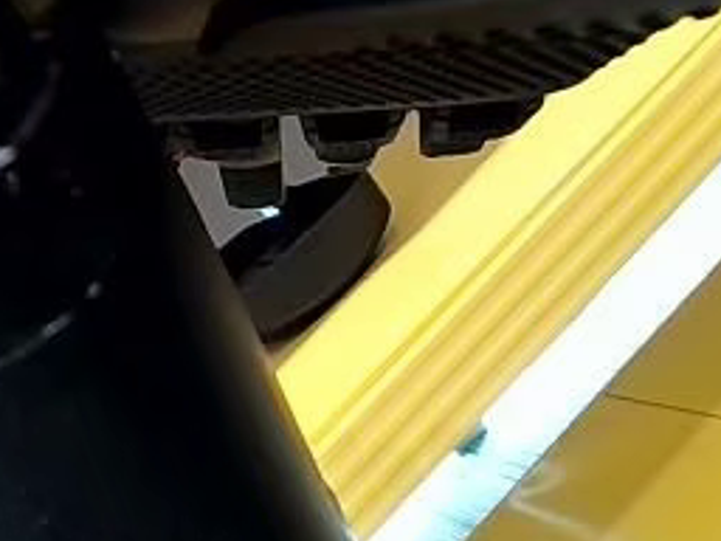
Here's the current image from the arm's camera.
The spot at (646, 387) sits 859 mm from the camera.
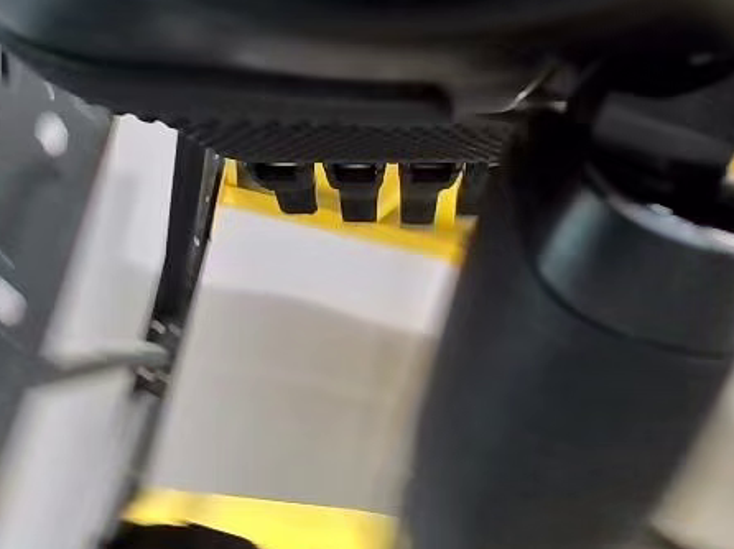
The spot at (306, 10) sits 51 mm from the camera.
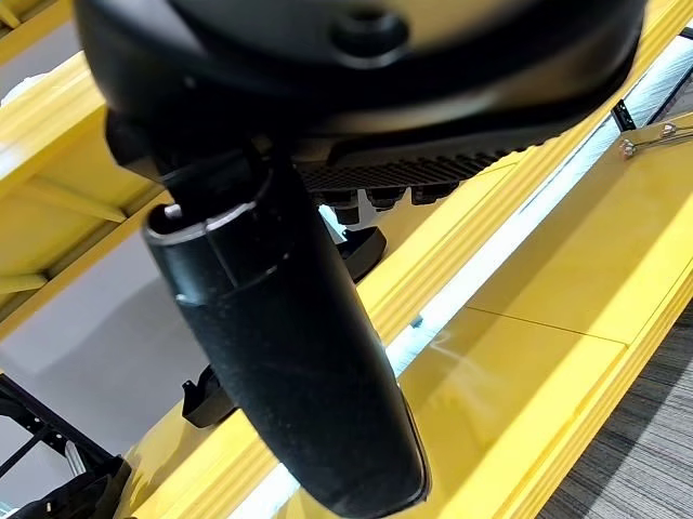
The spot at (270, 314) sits 66 mm from the camera.
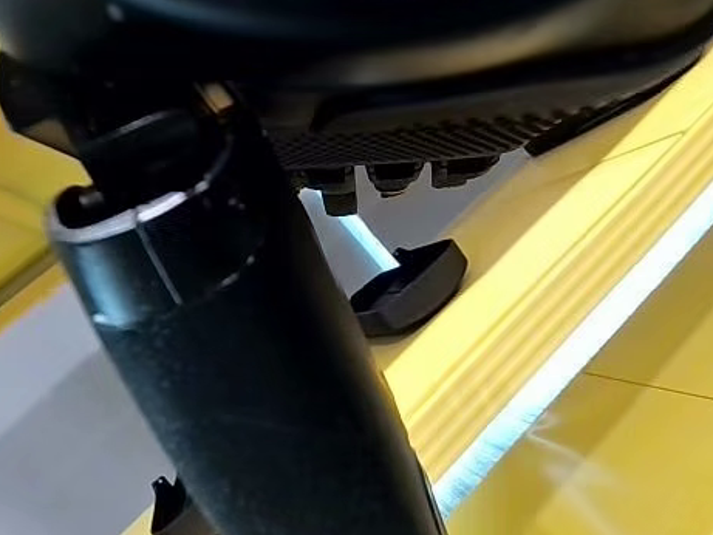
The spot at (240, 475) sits 69 mm from the camera.
